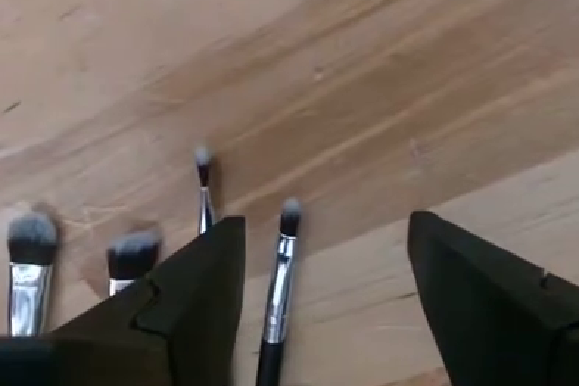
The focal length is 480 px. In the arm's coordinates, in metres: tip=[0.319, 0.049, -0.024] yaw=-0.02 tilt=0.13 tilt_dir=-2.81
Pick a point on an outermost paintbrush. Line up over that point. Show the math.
Outermost paintbrush: pixel (33, 230)
Spot straight below the gripper: (338, 229)
Gap right in the picture ≈ -0.060 m
Gap up in the picture ≈ 0.007 m
Picture right, in the arm's axes = (cos(yaw), sin(yaw)) = (cos(-0.02), sin(-0.02)) = (1.000, -0.020)
Picture up, in the arm's axes = (-sin(yaw), cos(yaw)) = (0.020, 1.000)
Move = gap right × picture right + gap up × picture up = -0.060 × (1.000, -0.020) + 0.007 × (0.020, 1.000) = (-0.060, 0.008) m
Target = tip + move = (0.319, 0.049) + (-0.060, 0.008) = (0.259, 0.057) m
Distance to move = √((-0.060)² + 0.008²) = 0.061 m
Lined up to begin with (within 0.02 m)? 0.061 ≥ 0.02, so no
